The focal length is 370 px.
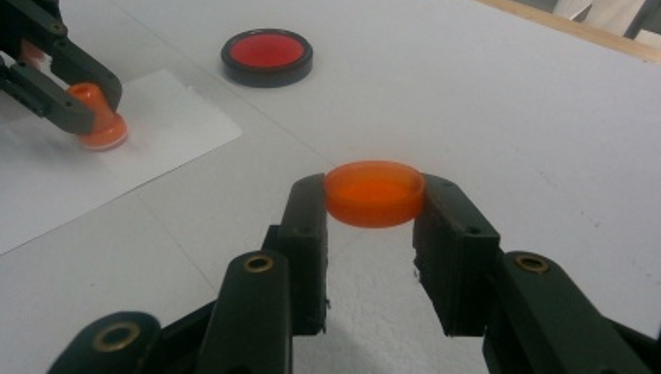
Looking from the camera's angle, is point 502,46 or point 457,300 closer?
point 457,300

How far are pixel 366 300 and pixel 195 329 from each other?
0.331ft

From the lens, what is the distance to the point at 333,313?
0.501ft

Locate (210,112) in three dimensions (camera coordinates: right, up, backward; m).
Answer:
(-0.079, 0.049, -0.242)

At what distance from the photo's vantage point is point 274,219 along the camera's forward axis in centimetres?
18.5

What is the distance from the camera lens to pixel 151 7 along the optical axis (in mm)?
350

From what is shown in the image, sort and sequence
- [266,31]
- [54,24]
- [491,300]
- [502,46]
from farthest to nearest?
[502,46] → [266,31] → [54,24] → [491,300]

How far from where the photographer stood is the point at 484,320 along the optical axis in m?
0.075

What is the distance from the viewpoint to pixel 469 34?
0.337 meters

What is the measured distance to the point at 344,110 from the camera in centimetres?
24.9

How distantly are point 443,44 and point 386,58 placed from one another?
0.203 ft

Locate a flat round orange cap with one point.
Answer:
[374, 192]

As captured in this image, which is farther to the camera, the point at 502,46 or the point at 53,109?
the point at 502,46

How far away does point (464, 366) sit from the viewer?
13.9cm

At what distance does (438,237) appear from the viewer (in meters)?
0.083

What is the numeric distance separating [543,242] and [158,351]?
18.0cm

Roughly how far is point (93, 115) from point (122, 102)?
0.181ft

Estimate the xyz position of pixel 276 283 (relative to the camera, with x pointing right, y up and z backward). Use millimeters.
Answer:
(-9, -17, -64)
